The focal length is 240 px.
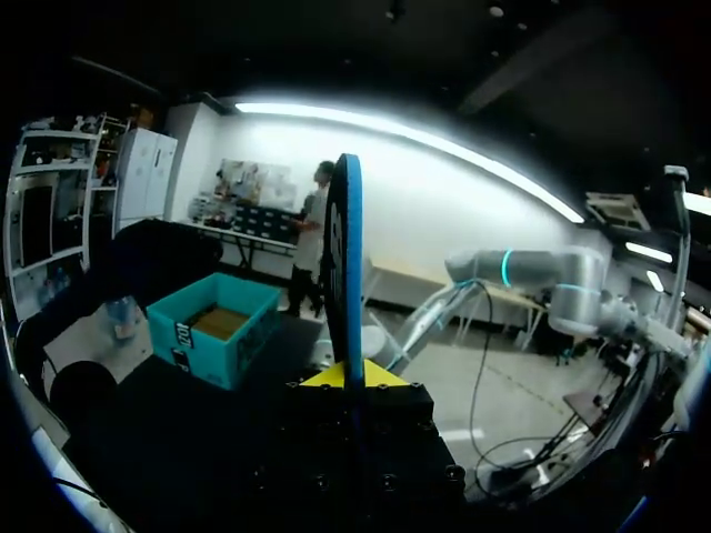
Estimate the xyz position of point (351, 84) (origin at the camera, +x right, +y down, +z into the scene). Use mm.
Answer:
(-63, -2430, 2330)

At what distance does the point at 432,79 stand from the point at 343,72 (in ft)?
3.767

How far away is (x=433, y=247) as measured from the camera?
10.490 ft

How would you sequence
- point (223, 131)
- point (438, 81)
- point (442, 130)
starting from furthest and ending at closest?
point (223, 131) → point (442, 130) → point (438, 81)

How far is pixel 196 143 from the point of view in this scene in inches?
95.78

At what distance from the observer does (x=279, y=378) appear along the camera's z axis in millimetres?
597

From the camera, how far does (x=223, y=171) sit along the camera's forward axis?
2.906m

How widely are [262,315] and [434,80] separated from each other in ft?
10.308

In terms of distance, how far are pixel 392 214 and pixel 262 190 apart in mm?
1814

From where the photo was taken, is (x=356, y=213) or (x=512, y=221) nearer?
(x=356, y=213)

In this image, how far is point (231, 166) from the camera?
2897 millimetres

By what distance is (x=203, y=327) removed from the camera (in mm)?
672

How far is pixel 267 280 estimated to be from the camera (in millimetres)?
3282

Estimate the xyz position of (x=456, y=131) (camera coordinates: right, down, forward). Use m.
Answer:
(1.333, -1.885, 2.529)

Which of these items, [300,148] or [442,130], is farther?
[300,148]

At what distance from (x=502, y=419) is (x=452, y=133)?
331.7cm

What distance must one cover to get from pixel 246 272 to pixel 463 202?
11.143ft

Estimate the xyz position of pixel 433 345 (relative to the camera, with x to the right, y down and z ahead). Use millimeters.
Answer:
(947, 901, 2669)

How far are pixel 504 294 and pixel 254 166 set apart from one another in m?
4.080

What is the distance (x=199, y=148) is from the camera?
2.548 meters

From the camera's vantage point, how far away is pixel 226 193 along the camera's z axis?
116.53 inches

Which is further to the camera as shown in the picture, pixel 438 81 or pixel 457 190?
pixel 457 190

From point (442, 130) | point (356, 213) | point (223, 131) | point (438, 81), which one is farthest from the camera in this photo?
point (223, 131)
